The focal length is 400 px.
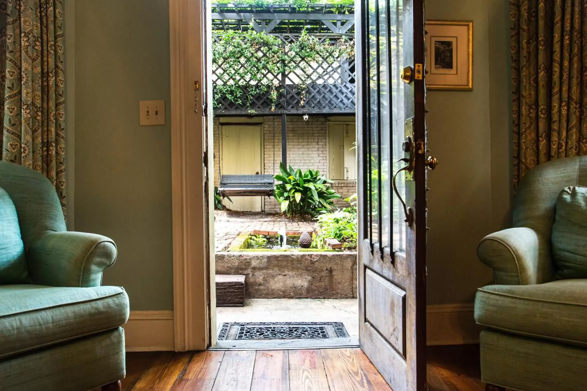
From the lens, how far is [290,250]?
3.63 meters

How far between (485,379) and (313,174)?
5843 millimetres

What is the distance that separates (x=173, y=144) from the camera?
204 cm

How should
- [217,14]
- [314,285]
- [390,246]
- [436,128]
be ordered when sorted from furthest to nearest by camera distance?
[217,14], [314,285], [436,128], [390,246]

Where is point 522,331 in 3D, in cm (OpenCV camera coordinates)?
(71, 42, 119)

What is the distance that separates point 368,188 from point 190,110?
976mm

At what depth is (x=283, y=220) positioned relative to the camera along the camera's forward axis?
713 centimetres

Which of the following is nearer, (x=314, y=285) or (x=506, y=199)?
(x=506, y=199)

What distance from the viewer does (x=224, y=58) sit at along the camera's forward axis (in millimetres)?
7331

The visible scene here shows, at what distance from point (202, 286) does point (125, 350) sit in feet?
1.44

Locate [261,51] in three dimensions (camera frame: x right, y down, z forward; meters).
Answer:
(-0.60, -2.72, 7.45)

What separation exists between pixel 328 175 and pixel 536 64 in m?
8.45

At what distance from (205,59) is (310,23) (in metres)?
5.77

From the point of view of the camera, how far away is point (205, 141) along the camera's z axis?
209 centimetres

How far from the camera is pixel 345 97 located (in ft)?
25.4

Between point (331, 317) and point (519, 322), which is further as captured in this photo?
point (331, 317)

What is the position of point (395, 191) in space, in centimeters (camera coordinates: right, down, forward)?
(37, -1, 143)

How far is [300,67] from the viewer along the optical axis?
24.5 ft

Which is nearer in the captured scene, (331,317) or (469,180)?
(469,180)

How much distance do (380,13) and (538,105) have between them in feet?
2.94

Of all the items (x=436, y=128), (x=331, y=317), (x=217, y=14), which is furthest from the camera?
(x=217, y=14)

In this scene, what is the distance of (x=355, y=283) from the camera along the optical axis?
3293 mm

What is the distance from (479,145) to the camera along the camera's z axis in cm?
202
